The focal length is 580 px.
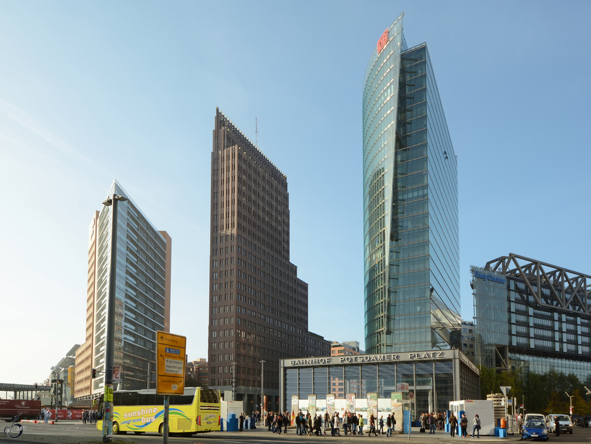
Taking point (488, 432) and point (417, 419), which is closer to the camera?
point (488, 432)

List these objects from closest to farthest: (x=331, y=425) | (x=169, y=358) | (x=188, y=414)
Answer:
1. (x=169, y=358)
2. (x=188, y=414)
3. (x=331, y=425)

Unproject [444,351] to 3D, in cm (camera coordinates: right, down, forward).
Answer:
(1526, 1325, 5969)

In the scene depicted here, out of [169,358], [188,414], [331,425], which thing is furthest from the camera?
[331,425]

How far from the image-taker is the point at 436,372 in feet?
198

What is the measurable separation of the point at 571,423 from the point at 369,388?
69.8ft

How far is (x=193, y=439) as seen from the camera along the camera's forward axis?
35.6 meters

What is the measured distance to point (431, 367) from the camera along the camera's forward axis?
60.6 meters

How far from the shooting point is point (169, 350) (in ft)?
68.7

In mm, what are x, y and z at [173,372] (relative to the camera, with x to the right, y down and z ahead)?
(-4373, 5380, 20969)

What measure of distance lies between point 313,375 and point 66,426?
1050 inches

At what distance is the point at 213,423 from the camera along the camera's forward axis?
132ft

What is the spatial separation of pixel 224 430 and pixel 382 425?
13.7 meters

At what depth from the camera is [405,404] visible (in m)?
50.7

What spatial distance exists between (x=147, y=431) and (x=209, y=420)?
18.4ft

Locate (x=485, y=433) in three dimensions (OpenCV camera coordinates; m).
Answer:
(14.43, 16.00, 44.31)

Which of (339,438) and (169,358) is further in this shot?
(339,438)

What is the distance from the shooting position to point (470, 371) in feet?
259

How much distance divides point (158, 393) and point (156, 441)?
13816 mm

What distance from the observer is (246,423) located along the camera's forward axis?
59.3 m

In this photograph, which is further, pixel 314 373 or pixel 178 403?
pixel 314 373

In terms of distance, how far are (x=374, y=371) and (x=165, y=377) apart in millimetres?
46809

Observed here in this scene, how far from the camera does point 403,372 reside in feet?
205
